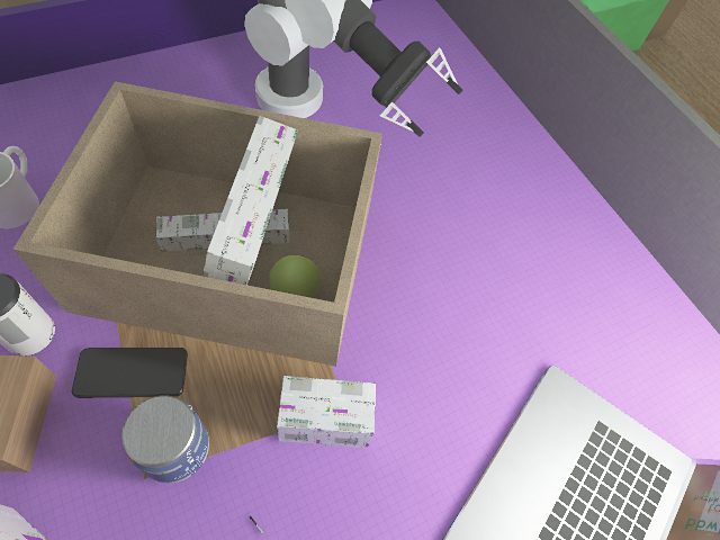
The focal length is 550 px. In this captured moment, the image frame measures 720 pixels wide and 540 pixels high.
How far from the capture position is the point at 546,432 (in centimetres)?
76.0

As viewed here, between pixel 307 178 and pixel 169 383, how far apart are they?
379 millimetres

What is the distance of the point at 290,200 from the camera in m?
0.93

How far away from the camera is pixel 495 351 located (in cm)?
82.9

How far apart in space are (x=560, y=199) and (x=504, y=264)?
0.19m

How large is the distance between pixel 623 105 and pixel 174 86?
31.54 inches

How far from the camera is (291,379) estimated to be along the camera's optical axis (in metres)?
0.70

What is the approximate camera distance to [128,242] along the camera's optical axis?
0.86 m

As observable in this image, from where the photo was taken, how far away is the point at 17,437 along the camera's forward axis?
0.66 meters

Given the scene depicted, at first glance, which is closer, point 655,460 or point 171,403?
point 171,403

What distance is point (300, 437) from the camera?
2.319ft

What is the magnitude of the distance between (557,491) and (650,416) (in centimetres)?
19.6

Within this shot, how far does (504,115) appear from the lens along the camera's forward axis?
3.578 feet

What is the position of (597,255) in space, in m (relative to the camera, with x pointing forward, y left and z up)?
(0.936, -0.405, 0.024)

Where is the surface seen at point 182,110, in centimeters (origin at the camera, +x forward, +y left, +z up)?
(81.4, 26.2, 23.6)

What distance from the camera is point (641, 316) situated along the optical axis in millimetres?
883

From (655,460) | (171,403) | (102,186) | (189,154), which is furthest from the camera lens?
(189,154)

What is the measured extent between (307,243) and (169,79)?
18.10 inches

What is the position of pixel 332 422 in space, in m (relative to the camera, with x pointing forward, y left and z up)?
(0.675, 0.034, -0.187)

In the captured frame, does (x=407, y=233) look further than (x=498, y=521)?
Yes

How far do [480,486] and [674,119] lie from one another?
0.60m

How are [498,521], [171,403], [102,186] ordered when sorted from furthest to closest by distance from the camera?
1. [102,186]
2. [498,521]
3. [171,403]

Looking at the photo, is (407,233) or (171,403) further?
(407,233)
